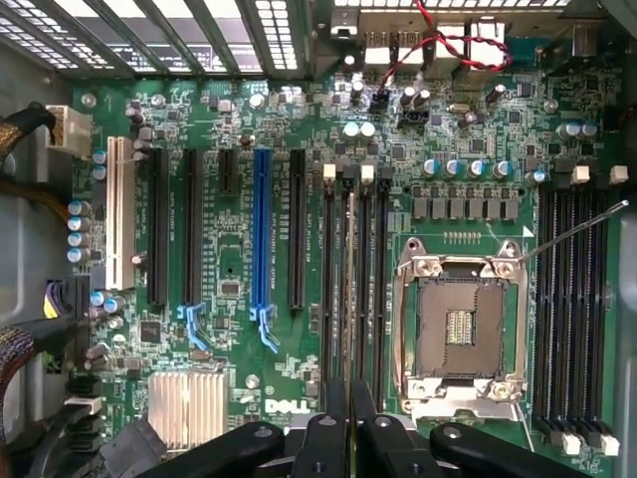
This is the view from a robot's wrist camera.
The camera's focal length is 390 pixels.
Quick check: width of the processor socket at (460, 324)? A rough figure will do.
A gripper closing on the processor socket at (460, 324) needs an opening of about 3 inches.
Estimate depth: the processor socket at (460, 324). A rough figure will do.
Along the camera's viewing axis, the processor socket at (460, 324) is 9 inches out.
